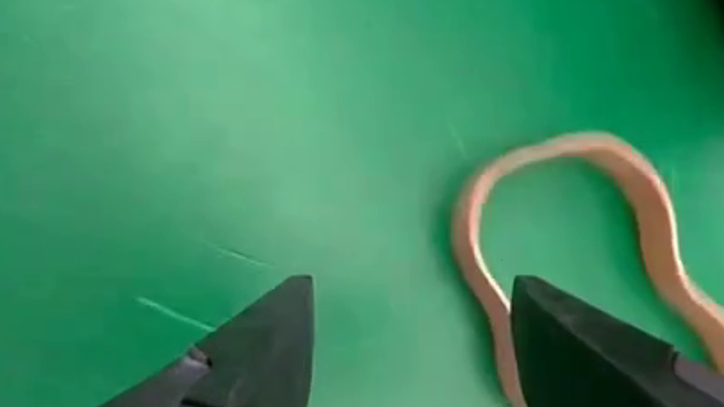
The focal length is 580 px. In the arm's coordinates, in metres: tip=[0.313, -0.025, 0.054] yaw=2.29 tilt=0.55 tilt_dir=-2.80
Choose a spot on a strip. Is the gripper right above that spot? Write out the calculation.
Strip: at (600, 149)
Where the gripper would land: (349, 301)
Offset right in the image ≈ 0.082 m
Offset up in the image ≈ 0.050 m
Image right, in the arm's axes = (cos(yaw), sin(yaw)) = (cos(2.29), sin(2.29)) = (-0.659, 0.752)
Image up, in the arm's axes = (-sin(yaw), cos(yaw)) = (-0.752, -0.659)
Move = offset right × image right + offset up × image up = 0.082 × (-0.659, 0.752) + 0.050 × (-0.752, -0.659) = (-0.092, 0.029) m
Target = tip + move = (0.313, -0.025) + (-0.092, 0.029) = (0.221, 0.004) m
Distance to move = √((-0.092)² + 0.029²) = 0.096 m
Lined up (within 0.02 m)? 0.096 ≥ 0.02, so no
